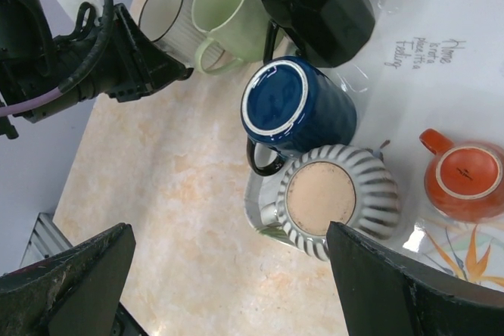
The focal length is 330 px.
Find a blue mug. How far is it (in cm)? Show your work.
Location: (297, 109)
Edges: (244, 128), (341, 89)
Span in pixels = sqrt((341 - 244)^2 + (128 - 89)^2) = 105 px
Physical span: about 9.5 cm
Depth = focal length * physical span / span in pixels = 330 * 9.5 / 105 = 29.9 cm
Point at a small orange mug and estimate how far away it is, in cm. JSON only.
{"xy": [473, 181], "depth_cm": 21.9}
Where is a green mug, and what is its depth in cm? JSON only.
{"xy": [232, 20], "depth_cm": 35.4}
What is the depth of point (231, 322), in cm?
38.6
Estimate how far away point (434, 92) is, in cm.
29.2
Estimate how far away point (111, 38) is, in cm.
34.2
